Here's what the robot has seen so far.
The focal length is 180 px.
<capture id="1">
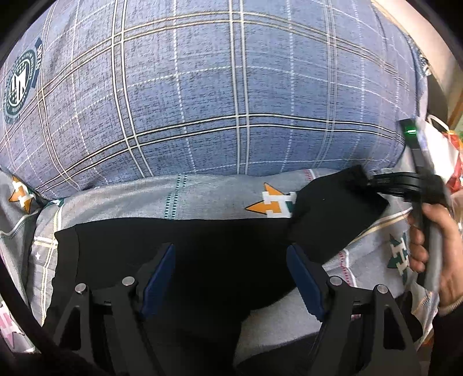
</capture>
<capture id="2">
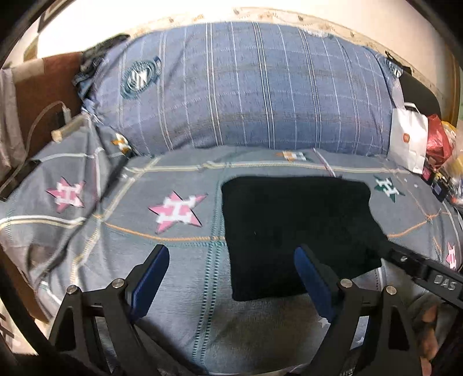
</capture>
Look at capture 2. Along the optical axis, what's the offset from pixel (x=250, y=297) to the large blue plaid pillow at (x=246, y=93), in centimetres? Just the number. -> 24.2
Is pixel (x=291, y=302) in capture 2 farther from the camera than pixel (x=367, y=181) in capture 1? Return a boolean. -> false
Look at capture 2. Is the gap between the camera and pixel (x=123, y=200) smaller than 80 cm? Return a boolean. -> true
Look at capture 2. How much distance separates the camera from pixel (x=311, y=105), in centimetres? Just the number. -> 42.0
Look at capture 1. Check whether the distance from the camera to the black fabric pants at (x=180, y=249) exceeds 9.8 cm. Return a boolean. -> true
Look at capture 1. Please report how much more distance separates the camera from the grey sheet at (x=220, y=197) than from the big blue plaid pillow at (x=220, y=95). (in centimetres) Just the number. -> 5.3
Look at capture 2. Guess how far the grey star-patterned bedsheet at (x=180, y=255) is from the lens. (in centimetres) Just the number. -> 22.4
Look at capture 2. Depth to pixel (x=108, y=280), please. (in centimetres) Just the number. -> 18.8
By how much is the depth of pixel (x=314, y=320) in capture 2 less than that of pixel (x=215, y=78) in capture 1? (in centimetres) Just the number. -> 3.3
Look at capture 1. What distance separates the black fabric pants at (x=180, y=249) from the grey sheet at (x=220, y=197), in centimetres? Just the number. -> 9.4
